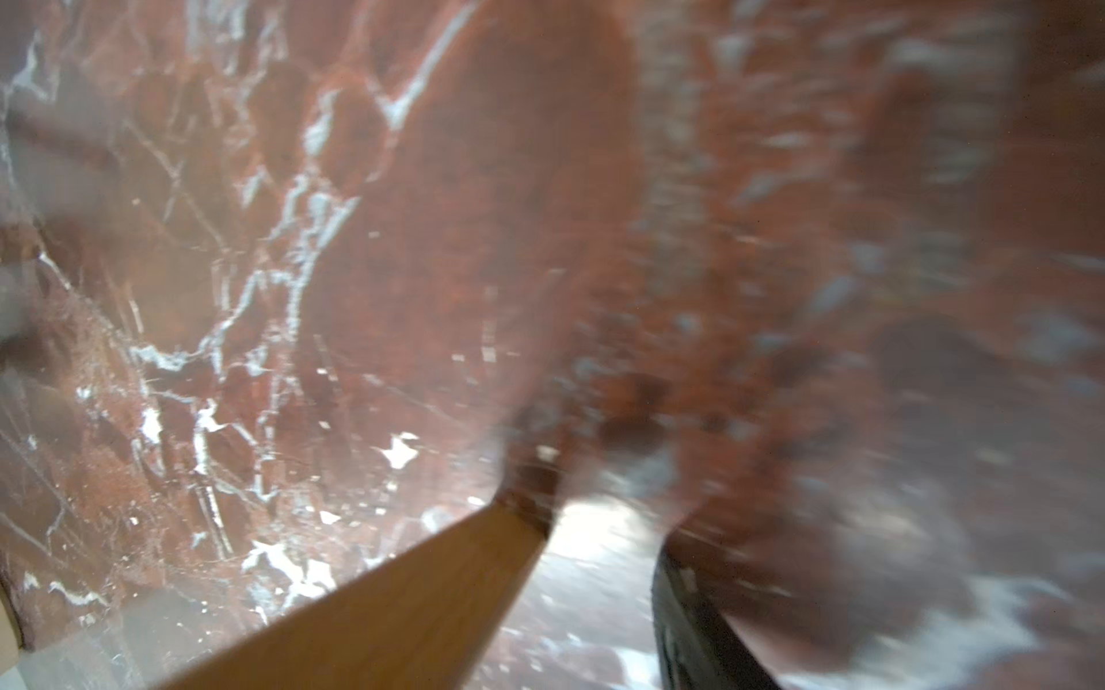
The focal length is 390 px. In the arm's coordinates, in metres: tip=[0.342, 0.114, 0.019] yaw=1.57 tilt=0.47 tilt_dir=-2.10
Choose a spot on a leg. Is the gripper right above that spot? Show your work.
Leg: pixel (388, 604)
Going straight down, the gripper lands at: (542, 568)
Error right in the picture ≈ -0.014 m
Error up in the picture ≈ 0.015 m (measured parallel to the ground, though from here the point appears below the landing spot)
Picture right, in the arm's axes = (cos(yaw), sin(yaw)) = (cos(1.57), sin(1.57)) = (0.001, 1.000)
Picture up, in the arm's axes = (-sin(yaw), cos(yaw)) = (-1.000, 0.001)
Move = error right × picture right + error up × picture up = -0.014 × (0.001, 1.000) + 0.015 × (-1.000, 0.001) = (-0.015, -0.014) m
New position = tip + move = (0.342, 0.114) + (-0.015, -0.014) = (0.327, 0.100) m
Length of the move = √((-0.015)² + (-0.014)²) = 0.021 m
Lined up (within 0.02 m)? 0.021 ≥ 0.02, so no
